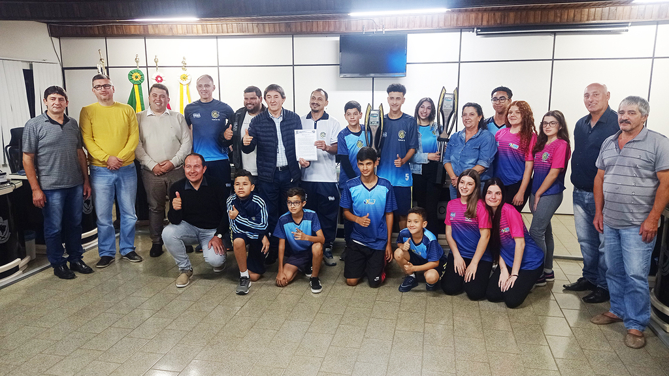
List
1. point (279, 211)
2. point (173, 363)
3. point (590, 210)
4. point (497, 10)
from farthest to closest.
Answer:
point (497, 10), point (279, 211), point (590, 210), point (173, 363)

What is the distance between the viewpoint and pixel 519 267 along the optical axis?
11.5 ft

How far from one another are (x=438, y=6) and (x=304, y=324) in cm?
284

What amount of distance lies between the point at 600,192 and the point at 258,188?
3128 millimetres

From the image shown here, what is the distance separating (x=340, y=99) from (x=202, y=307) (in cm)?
474

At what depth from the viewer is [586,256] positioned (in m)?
3.74

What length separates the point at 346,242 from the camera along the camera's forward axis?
4.25 m

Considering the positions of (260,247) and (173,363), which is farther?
(260,247)

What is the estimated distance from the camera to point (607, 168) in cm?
306

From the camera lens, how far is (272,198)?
4484 mm

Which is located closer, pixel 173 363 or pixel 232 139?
pixel 173 363

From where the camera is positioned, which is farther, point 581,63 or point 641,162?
point 581,63

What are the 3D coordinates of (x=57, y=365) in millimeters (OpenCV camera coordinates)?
(-1726, 1111, 2691)

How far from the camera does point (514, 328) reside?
3154 mm

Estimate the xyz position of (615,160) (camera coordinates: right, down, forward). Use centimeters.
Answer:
(193, -19, 297)

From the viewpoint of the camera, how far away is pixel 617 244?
3057 mm

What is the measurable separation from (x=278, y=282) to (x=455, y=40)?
501 centimetres

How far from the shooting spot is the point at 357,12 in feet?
12.9

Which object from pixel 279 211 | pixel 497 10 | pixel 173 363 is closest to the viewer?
pixel 173 363

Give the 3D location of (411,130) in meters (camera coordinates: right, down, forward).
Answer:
(0.78, -0.58, 4.36)

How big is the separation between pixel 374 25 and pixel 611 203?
16.3ft

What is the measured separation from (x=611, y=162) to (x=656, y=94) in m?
4.73

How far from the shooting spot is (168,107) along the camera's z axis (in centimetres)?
665
